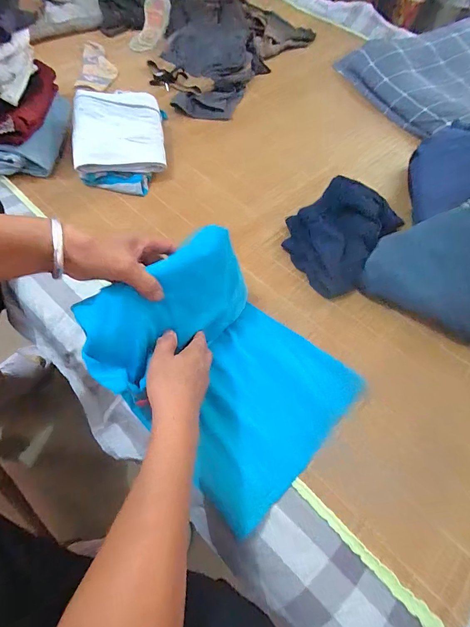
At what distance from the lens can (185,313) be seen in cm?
41.2

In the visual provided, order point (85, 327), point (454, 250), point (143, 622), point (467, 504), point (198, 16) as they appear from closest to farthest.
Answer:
point (143, 622) → point (85, 327) → point (467, 504) → point (454, 250) → point (198, 16)

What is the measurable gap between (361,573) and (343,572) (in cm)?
2.0

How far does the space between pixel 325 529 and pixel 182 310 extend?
0.309 meters

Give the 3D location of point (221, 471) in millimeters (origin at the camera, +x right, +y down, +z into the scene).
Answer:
(-16, 194, 394)

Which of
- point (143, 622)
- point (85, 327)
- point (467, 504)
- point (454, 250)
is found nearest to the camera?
point (143, 622)

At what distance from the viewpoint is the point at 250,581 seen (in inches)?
13.90

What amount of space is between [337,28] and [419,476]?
52.02 inches

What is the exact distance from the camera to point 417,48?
0.907 metres

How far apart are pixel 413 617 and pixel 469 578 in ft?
0.246

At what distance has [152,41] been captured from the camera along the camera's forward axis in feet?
3.293

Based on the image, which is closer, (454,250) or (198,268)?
(198,268)

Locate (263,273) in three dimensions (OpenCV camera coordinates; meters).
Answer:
(0.053, -0.073, 0.584)

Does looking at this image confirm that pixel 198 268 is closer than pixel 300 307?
Yes

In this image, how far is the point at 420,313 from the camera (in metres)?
0.517

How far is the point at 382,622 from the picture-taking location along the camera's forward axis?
12.84 inches

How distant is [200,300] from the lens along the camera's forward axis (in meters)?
0.430

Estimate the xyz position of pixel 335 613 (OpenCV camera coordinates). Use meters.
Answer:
(0.102, 0.307, 0.327)

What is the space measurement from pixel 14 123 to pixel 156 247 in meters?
0.467

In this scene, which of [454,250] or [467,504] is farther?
[454,250]

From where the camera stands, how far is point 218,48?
3.334 ft

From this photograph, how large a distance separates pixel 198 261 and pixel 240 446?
0.243 metres

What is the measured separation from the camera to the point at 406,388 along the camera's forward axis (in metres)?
0.472
